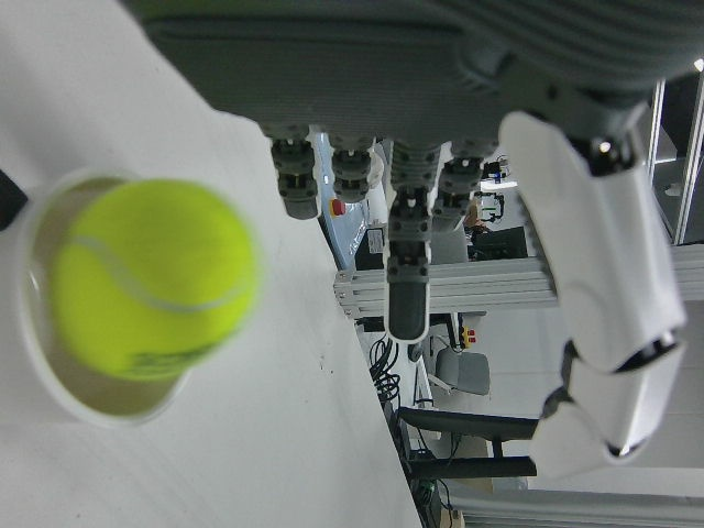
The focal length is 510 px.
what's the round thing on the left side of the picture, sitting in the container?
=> It's a tennis ball.
Is the blurred ball at (150, 281) in front of the spot at pixel (464, 114), as seen from the camera? Format: JSON
=> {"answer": false}
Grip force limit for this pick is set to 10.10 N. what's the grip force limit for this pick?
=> 10.10 N
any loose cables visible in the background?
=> Yes, there are dark cables bunched up beyond the table edge.
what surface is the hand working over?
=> Plain white tabletop
